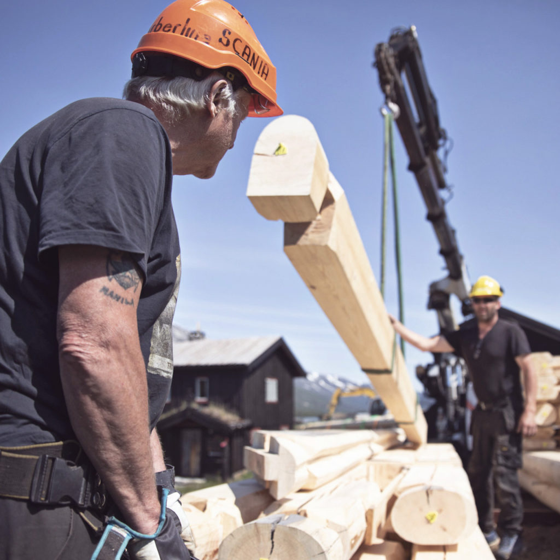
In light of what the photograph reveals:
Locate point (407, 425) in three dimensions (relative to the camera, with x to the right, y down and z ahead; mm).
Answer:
(1199, 1369, 4828)

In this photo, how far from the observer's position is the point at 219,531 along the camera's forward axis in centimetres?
208

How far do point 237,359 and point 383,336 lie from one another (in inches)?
783

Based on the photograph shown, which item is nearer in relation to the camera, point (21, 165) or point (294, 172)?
point (21, 165)

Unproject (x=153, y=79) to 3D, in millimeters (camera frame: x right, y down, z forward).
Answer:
(-365, -577, 1480)

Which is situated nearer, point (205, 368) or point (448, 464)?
point (448, 464)

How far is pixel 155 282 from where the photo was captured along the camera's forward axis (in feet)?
4.17

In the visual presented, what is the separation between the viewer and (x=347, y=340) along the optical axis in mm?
3217

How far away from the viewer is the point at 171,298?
1.52 metres

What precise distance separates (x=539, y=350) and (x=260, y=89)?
310 inches

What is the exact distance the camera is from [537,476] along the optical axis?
5266mm

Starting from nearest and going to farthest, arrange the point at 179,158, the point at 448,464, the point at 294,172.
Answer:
the point at 179,158 → the point at 294,172 → the point at 448,464

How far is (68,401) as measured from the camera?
104 cm

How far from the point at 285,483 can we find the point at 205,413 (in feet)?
62.5

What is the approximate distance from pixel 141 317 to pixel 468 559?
1.82 m

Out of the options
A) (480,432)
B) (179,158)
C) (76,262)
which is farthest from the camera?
(480,432)

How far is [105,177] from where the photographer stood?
1.06m

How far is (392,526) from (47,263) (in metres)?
1.91

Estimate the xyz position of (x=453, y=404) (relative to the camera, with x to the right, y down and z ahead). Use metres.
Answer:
(2.62, 1.89, 7.76)

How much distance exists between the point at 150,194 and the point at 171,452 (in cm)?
2167

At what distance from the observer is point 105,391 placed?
3.38 ft

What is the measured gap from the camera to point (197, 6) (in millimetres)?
1694

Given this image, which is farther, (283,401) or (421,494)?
(283,401)
